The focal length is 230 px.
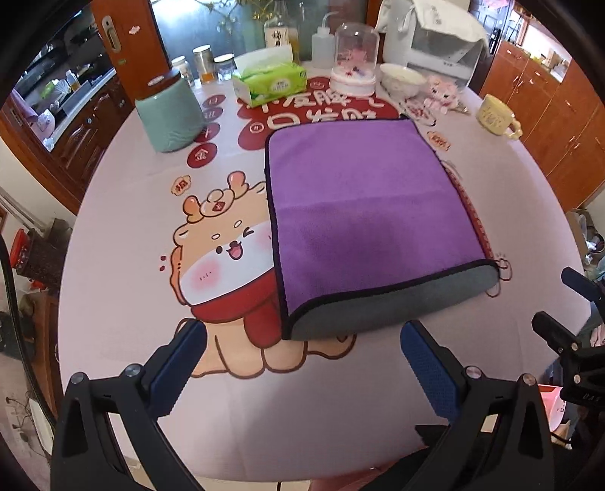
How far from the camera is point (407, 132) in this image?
35.6cm

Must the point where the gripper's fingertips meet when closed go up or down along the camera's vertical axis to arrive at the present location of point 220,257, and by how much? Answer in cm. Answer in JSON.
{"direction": "up", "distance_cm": 3.3}

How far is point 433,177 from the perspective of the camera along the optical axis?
12.35 inches

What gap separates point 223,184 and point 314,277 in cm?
19.2

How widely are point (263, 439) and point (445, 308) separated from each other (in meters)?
0.260

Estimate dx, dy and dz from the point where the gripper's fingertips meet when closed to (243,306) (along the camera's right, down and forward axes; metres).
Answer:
(-0.063, 0.021, 0.117)

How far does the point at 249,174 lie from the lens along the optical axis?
0.322 meters

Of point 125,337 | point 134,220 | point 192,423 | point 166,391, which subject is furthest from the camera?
point 134,220

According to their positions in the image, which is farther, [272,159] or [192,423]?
[272,159]

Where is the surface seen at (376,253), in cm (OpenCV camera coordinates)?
(8.8, -0.3, 26.5)

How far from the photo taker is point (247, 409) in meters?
0.204

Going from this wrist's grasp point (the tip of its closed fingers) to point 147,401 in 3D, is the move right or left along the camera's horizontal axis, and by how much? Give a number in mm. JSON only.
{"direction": "left", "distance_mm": 53}

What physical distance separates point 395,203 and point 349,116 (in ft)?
0.706

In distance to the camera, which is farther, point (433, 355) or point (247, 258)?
point (247, 258)

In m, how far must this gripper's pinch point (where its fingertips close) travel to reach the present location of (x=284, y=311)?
0.117

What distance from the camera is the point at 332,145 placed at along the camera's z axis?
336mm

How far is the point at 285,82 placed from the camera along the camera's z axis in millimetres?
375

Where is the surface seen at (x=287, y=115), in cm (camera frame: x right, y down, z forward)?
(-2.6, -26.7, 38.2)

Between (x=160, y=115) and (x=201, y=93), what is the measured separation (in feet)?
0.831

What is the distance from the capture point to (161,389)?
6.3 centimetres

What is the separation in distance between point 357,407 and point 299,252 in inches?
7.32

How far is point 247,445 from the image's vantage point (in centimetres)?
18.6

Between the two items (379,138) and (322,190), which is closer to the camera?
(322,190)

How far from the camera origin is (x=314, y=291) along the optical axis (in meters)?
0.248

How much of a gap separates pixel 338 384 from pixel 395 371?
64 mm

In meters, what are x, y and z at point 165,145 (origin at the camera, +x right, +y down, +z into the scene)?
(-0.243, -0.199, 0.332)

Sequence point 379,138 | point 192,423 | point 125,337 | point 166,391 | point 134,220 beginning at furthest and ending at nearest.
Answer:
1. point 379,138
2. point 134,220
3. point 125,337
4. point 192,423
5. point 166,391
